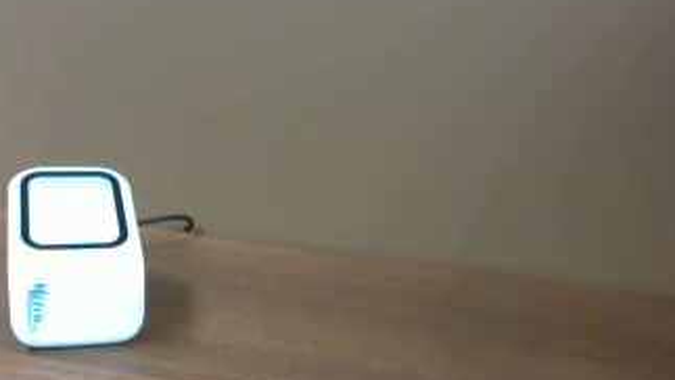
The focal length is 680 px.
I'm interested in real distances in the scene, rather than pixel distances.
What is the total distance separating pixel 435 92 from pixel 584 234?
18.9cm

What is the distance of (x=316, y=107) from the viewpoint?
0.604 metres

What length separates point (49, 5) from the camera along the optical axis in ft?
1.861

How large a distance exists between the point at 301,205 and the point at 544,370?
249mm

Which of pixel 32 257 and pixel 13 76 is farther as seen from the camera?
pixel 13 76

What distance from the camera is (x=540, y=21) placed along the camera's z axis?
58.7 cm

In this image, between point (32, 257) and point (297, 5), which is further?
point (297, 5)

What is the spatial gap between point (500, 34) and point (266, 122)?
202 mm

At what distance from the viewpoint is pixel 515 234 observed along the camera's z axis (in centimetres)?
64.9

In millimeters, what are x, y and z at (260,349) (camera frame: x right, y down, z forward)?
(-54, 111, 464)

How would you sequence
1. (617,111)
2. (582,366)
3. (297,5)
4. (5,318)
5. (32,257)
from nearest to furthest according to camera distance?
(32,257)
(5,318)
(582,366)
(297,5)
(617,111)

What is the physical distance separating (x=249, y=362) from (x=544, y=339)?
0.781ft

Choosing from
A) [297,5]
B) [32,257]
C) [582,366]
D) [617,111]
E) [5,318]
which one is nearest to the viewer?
[32,257]

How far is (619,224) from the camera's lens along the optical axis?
2.123 ft

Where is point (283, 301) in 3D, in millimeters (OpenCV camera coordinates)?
(-44, 89, 536)

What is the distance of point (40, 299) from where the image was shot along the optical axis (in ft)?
1.331

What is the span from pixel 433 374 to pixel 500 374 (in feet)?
0.162

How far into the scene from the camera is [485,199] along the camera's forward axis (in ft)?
2.090

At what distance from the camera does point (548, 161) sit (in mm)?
627

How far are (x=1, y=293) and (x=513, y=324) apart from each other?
1.312 ft

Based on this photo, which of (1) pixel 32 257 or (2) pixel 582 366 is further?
(2) pixel 582 366

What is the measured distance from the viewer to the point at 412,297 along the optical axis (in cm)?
57.8

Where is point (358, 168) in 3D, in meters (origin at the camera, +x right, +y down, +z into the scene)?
(0.016, -0.019, 0.624)
